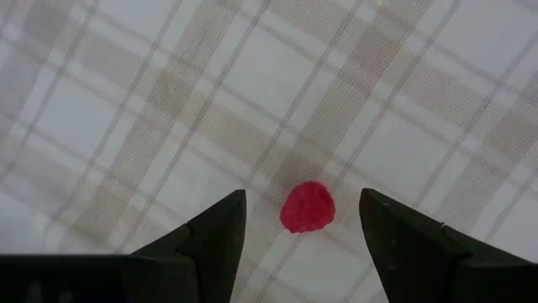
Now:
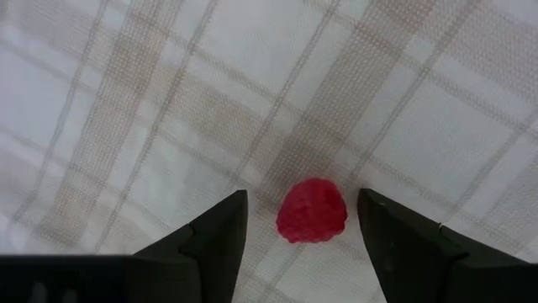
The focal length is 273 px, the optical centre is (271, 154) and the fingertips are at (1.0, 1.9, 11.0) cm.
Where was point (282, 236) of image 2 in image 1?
[285, 227]
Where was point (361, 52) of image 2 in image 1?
[343, 90]
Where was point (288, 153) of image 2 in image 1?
[289, 163]
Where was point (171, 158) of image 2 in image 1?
[196, 167]
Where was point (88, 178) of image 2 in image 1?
[123, 183]
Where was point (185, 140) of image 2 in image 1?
[208, 153]
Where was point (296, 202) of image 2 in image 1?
[296, 199]
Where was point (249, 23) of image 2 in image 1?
[262, 68]
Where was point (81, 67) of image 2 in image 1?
[129, 95]
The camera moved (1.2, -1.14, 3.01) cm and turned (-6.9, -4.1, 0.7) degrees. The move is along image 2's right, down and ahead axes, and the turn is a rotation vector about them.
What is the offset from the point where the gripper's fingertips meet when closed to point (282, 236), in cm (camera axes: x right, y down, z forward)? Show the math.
Match in image 1: (285, 227)
Lens distortion: small
Corrected for the turn = (285, 227) rotated by (6.9, 4.1, -0.7) degrees = (305, 193)
Parallax in y = 193 - 236 = -43 px
Pixels from centre = 193 - 154 = 39 px
Depth = (focal length * move down - pixels from centre * move ahead) / parallax = (273 * (-1.14) - 39 * 3.01) / (-43) = (-311.22 - 117.39) / (-43) = -428.61 / (-43) = 10.0 cm
Right of the camera = (x - centre x) * depth / focal length = (282 - 271) * 10.0 / 273 = 0.4 cm
Down from the camera = (y - centre y) * depth / focal length = (236 - 154) * 10.0 / 273 = 3.0 cm
From the fingertips = (right, down, depth) - fingertips = (0.4, 3.0, 10.0) - (1.0, 1.9, 11.0) = (-0.6, 1.1, -1.0) cm
Between the fingers? yes
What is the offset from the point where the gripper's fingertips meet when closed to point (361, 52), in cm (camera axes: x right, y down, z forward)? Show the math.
Match in image 1: (343, 90)
Lens distortion: small
Corrected for the turn = (343, 90) rotated by (6.9, 4.1, -0.7) degrees = (366, 51)
Parallax in x = 366 - 361 = 5 px, too small to triangulate
Depth ≈ 9.2 cm
Right of the camera = (x - centre x) * depth / focal length = (361 - 271) * 9.2 / 273 = 3.0 cm
Down from the camera = (y - centre y) * depth / focal length = (52 - 154) * 9.2 / 273 = -3.4 cm
From the fingertips = (right, down, depth) - fingertips = (3.0, -3.4, 9.2) - (1.0, 1.9, 11.0) = (2.0, -5.3, -1.8) cm
Between the fingers? no
